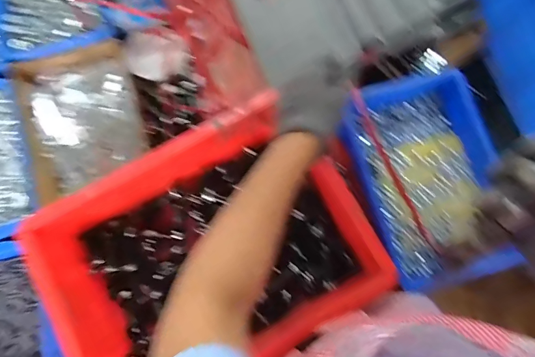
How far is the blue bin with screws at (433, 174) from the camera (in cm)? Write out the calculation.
Edge pixels: (393, 80), (469, 279)
Real size ~ 33.0 cm
Size in the image = sqrt((469 - 393)**2 + (279 - 80)**2) = 213 px
Focal length ~ 390 px
Distance from the camera = focal length * real size / size in the image = 390 * 33.0 / 213 = 60.4 cm
